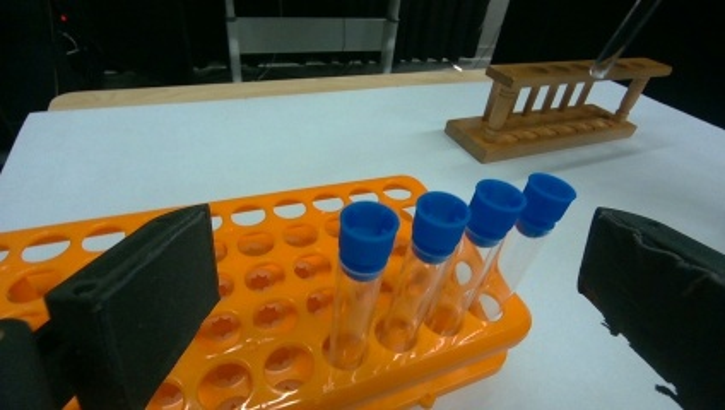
> How far back from the lens is pixel (363,36) in inches? Tell me briefly.
Judging by eye, pixel (363,36) is 71.9 in from the camera.
> Camera distance of pixel (582,173) in inches? Tell me briefly.
From the lens, pixel (582,173) is about 14.7 in away.
> Give an estimate of the distance between pixel (530,270) and pixel (655,36). In inches, please. Answer in a sentence.
The segment joining pixel (530,270) and pixel (655,36) has a length of 44.4 in.
